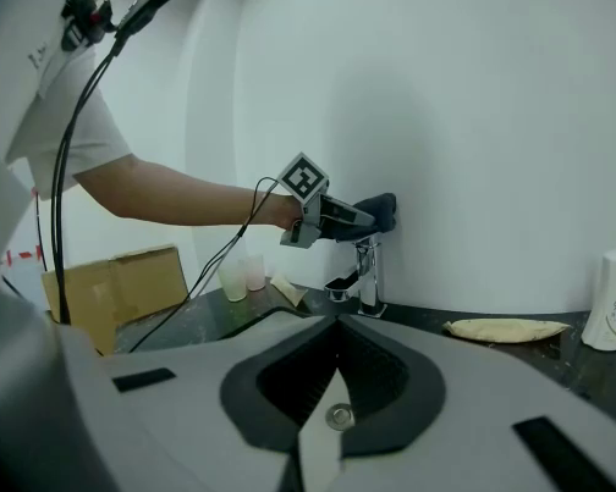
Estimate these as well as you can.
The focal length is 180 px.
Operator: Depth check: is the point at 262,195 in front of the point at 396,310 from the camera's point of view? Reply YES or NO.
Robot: YES
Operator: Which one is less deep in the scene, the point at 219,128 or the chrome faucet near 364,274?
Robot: the chrome faucet near 364,274
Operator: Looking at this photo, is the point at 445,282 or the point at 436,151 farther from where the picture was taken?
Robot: the point at 445,282
